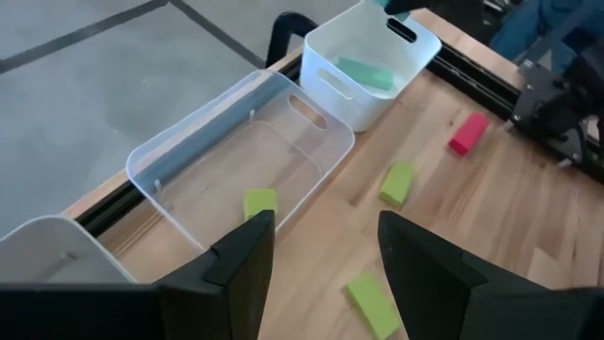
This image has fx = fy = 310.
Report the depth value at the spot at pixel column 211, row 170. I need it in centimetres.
Estimated at 35.3 centimetres.
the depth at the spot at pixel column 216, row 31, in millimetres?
The spot at pixel column 216, row 31 sits about 1686 millimetres away.
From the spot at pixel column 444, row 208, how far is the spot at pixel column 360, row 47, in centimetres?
They're about 29.3 centimetres apart.
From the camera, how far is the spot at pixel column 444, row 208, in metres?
0.400 metres, roughly.
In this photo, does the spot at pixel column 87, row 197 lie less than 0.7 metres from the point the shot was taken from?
yes
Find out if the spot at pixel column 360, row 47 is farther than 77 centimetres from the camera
no
